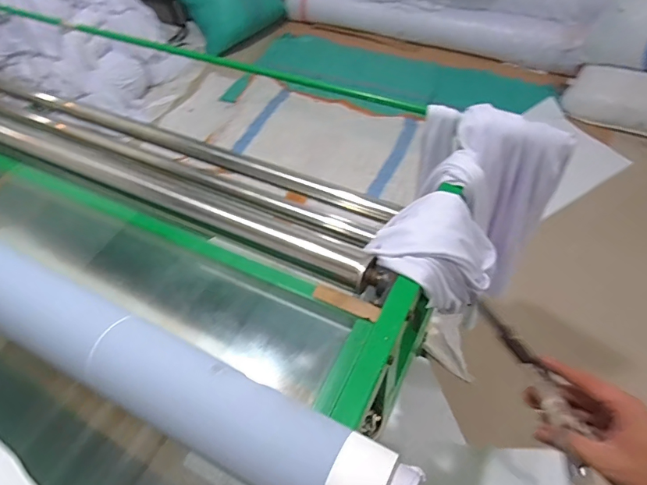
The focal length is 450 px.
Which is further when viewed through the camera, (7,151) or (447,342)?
(447,342)

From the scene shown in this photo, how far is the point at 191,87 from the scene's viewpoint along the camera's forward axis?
245.6 cm

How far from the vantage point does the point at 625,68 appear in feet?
6.477

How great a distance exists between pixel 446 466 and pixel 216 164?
93.0 centimetres

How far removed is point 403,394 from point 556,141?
2.774ft

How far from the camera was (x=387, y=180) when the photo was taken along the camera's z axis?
1.950 meters

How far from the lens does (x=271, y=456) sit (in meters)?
0.535

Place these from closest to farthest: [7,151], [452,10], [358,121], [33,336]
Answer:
[33,336]
[7,151]
[358,121]
[452,10]

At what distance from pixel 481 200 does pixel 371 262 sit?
0.272 meters

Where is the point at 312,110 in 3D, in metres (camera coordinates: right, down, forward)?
(-0.053, -0.648, 2.182)

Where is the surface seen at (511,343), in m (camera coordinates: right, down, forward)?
(0.201, 0.108, 0.476)

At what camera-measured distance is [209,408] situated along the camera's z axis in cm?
55.8

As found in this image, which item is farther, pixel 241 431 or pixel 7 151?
pixel 7 151

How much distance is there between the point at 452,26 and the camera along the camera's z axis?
8.137ft

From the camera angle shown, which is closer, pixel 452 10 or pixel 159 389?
pixel 159 389

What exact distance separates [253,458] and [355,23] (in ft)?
8.635

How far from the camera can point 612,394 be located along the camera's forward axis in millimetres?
413

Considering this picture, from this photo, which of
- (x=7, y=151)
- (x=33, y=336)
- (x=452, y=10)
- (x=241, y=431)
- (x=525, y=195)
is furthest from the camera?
(x=452, y=10)

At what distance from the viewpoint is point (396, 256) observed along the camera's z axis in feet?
2.478

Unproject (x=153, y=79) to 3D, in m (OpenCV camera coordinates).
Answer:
(-0.906, -0.868, 2.374)

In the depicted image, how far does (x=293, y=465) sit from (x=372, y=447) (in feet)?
0.319

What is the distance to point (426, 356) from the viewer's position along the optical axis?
4.771 feet

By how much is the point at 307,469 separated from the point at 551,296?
199.3 centimetres
